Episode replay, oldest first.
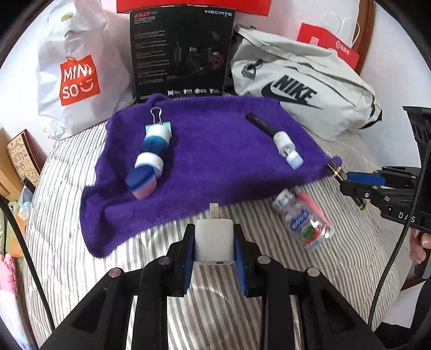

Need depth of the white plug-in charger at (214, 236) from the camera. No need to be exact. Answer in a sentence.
The white plug-in charger at (214, 236) sits about 4 in away.
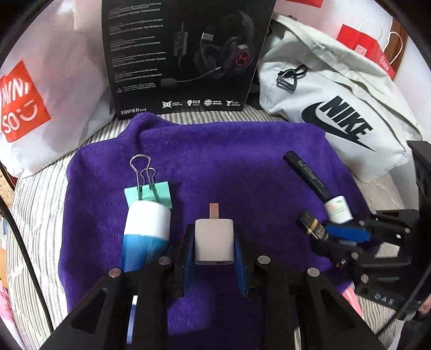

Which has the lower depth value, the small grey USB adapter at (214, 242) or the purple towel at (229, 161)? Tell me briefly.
Should be the small grey USB adapter.
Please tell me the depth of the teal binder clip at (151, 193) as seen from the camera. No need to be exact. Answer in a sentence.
I'd estimate 5 in.
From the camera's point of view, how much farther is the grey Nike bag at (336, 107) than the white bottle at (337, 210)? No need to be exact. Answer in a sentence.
My estimate is 1 in.
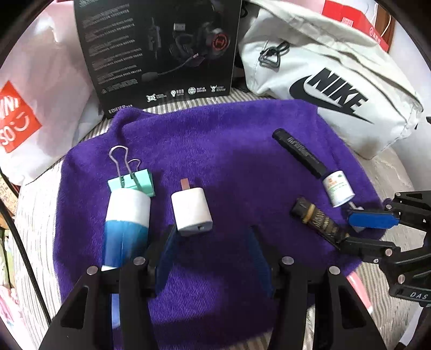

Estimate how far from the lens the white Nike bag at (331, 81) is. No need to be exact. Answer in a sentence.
The white Nike bag at (331, 81) sits about 6 in away.
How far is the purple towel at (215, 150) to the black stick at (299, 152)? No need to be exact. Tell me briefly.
Straight line: 4 in.
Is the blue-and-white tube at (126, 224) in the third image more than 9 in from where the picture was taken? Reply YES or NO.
NO
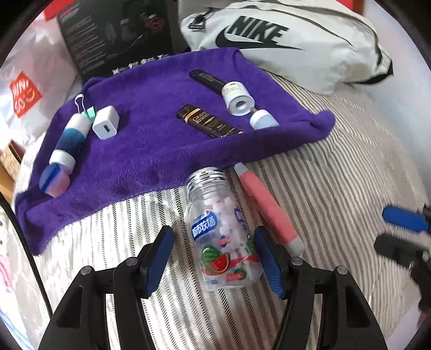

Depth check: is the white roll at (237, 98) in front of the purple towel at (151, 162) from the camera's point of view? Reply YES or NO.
NO
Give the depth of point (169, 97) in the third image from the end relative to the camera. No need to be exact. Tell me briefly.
8 in.
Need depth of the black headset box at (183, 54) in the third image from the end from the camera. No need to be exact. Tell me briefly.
Somewhere near 6 in.
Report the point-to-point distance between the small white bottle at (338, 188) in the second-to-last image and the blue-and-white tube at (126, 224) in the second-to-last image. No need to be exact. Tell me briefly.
8 in
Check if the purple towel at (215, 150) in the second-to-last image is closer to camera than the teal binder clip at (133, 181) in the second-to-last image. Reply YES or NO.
NO
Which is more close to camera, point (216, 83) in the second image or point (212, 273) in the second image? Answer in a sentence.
Point (212, 273) in the second image is closer to the camera.
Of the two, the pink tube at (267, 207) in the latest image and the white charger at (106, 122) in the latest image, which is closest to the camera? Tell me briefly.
The pink tube, by the look of it.
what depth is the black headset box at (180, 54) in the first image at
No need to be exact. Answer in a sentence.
It's 10 in away.
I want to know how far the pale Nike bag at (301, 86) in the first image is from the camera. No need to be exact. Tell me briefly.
Estimated at 11 in.
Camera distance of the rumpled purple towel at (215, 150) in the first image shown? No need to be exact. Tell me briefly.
Roughly 10 in.
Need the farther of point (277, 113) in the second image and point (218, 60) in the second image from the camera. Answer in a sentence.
Point (277, 113) in the second image is more distant.
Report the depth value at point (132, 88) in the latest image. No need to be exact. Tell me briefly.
Estimated at 8 in.
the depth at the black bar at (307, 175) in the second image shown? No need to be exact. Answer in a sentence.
It's 7 in away.
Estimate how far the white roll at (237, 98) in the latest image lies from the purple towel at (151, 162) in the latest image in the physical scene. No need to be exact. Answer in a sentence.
It's about 4 in.
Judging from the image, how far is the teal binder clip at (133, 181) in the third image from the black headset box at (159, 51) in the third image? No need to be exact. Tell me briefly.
Estimated: 7 in.
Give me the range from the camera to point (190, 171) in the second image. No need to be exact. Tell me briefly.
Close to 7 in.
